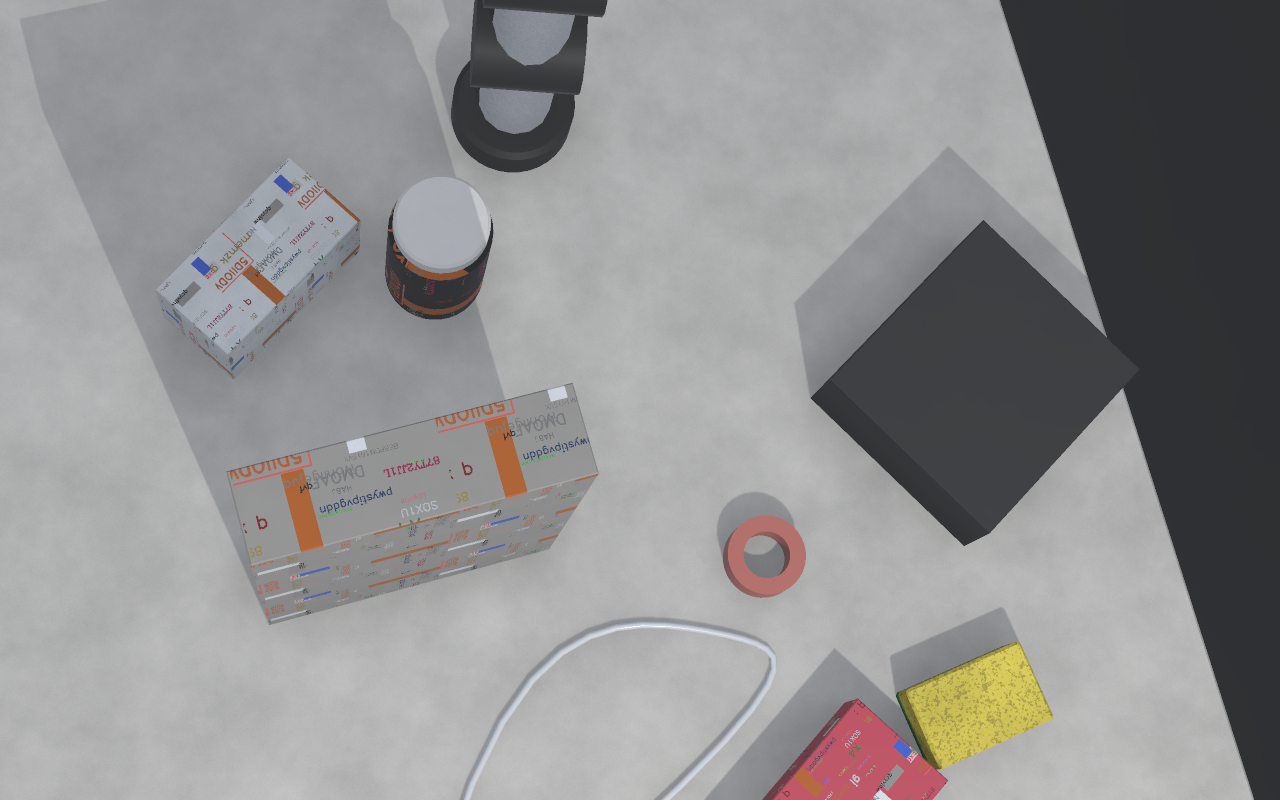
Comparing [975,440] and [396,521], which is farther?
[975,440]

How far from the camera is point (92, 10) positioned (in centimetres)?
146.6

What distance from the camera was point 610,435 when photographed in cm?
145.2

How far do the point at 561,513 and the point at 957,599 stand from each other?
33.7cm

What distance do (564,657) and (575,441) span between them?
304 mm

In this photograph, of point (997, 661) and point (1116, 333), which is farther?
point (1116, 333)

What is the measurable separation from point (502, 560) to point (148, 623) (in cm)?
23.5

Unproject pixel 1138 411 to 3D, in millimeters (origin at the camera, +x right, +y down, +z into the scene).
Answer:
(425, 10, 1805)

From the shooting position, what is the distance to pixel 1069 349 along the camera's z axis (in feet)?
4.739

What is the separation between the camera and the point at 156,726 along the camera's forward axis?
137.0 centimetres

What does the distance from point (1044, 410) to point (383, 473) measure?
0.510 m

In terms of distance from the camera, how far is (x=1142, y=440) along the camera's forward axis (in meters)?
1.811

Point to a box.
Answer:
[413,502]

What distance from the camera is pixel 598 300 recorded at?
4.826ft

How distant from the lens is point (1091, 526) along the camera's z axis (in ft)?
4.872

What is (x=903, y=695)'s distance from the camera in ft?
4.661

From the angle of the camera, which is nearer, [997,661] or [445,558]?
[445,558]

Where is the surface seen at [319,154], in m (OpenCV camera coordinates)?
(-0.222, -0.170, 1.466)
